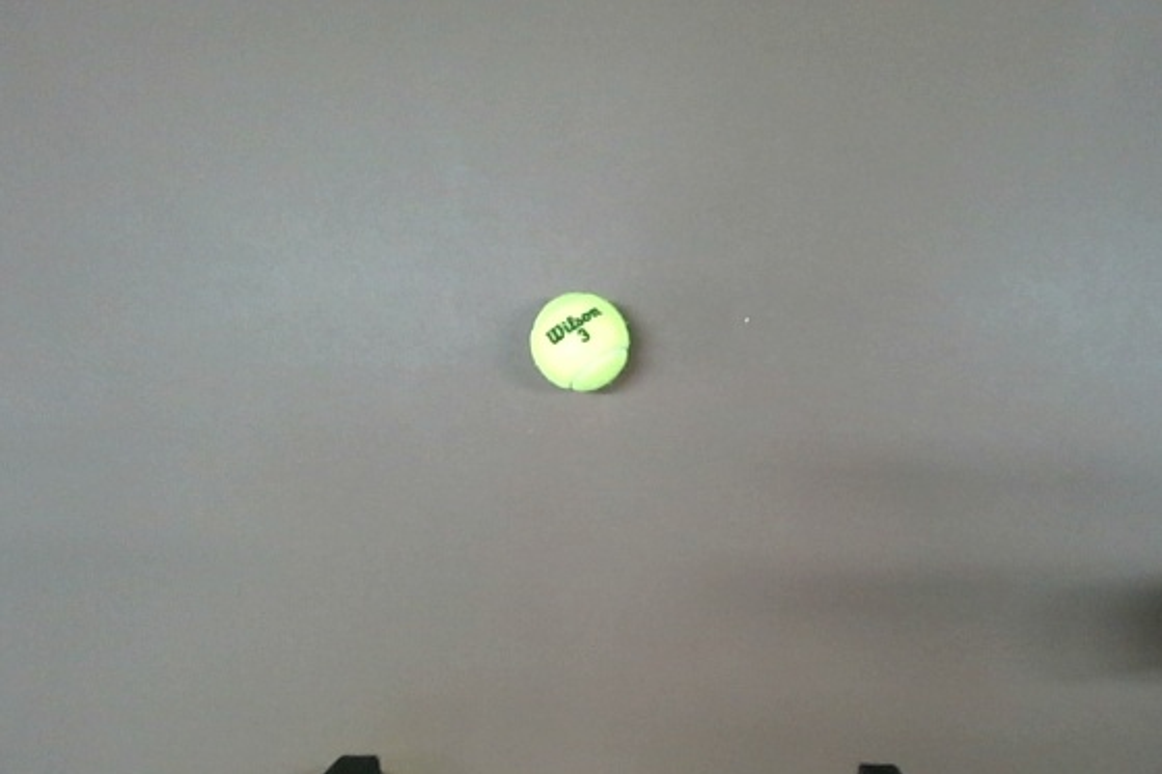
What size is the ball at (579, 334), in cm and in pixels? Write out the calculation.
Actual span ≈ 6.6 cm
Edge pixels: (579, 293), (579, 391)
Span in the image = 391 − 293 = 98 px
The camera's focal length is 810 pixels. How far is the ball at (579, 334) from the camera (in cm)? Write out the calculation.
Depth = focal length × actual span ÷ span in the image = 810 × 6.6 ÷ 98 = 54.6 cm
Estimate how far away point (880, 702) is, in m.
0.652
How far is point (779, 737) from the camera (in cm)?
65.7
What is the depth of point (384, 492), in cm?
62.4
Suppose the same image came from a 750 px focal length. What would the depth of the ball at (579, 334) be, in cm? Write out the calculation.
Depth = focal length × actual span ÷ span in the image = 750 × 6.6 ÷ 98 = 50.5 cm
